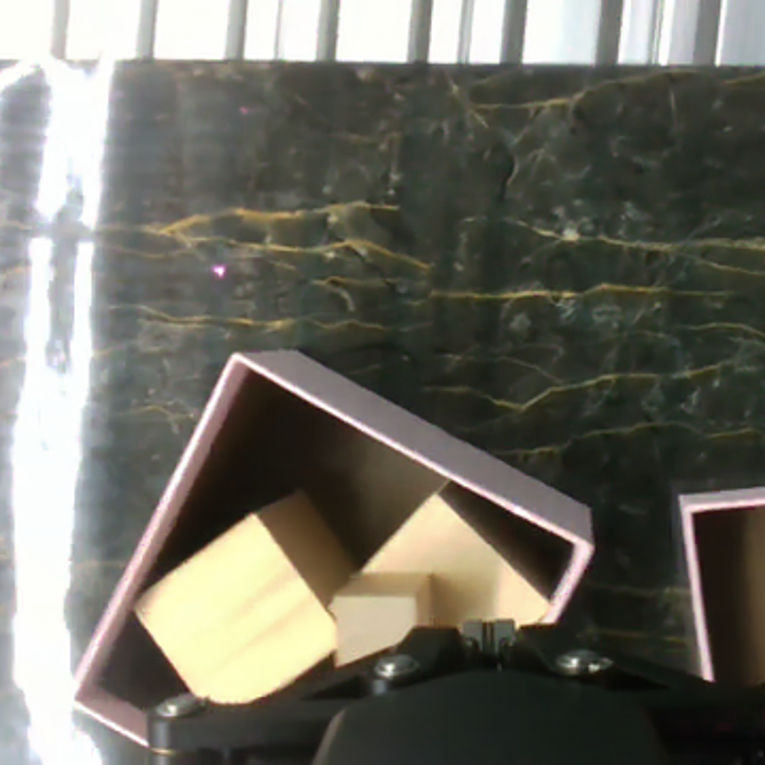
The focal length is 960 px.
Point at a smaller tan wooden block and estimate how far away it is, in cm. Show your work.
Location: (236, 619)
Opposite edges: (175, 666), (340, 550)
Span in the image = √((340 − 175)² + (666 − 550)²) = 202 px
Real span ≈ 7.6 cm
Distance = focal length × real span / span in the image = 960 × 7.6 / 202 = 36.1 cm
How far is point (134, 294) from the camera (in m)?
0.423
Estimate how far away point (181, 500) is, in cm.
36.5
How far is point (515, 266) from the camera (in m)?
0.410
